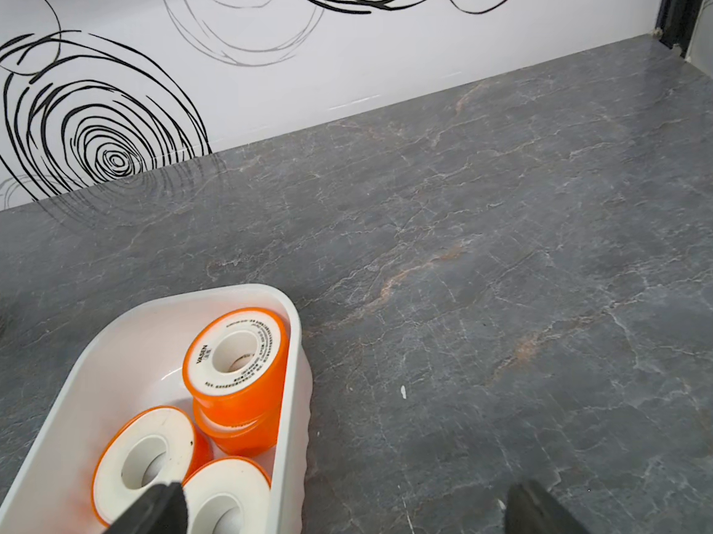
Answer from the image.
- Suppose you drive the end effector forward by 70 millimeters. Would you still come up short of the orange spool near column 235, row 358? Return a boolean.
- True
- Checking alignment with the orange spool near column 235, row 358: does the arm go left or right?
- Left
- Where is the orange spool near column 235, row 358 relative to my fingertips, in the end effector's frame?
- Left 74 millimeters; down 85 millimeters; forward 157 millimeters
